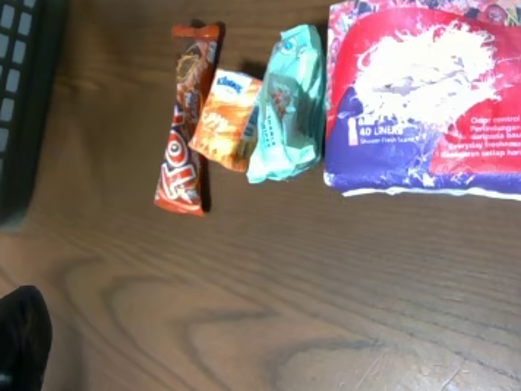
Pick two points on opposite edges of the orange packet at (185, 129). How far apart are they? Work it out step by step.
Real size ≈ 17.1 cm
Edges: (178, 213), (195, 28)
Size in pixels = √((195 - 178)² + (213 - 28)²) = 186 px
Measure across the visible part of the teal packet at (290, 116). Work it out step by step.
Real size ≈ 11.0 cm
Edges: (282, 179), (303, 25)
Size in pixels = √((303 - 282)² + (179 - 25)²) = 155 px
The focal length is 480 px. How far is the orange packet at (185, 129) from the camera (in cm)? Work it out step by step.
Depth = focal length × real size / size in pixels = 480 × 17.1 / 186 = 44.1 cm
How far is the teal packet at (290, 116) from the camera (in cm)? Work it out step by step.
Depth = focal length × real size / size in pixels = 480 × 11.0 / 155 = 34.1 cm
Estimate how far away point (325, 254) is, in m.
0.340
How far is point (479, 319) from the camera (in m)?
0.275
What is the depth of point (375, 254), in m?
0.319
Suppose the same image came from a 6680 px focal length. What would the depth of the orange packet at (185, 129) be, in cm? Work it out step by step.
Depth = focal length × real size / size in pixels = 6680 × 17.1 / 186 = 614.1 cm
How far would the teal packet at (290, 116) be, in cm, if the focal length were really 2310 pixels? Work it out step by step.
Depth = focal length × real size / size in pixels = 2310 × 11.0 / 155 = 163.9 cm
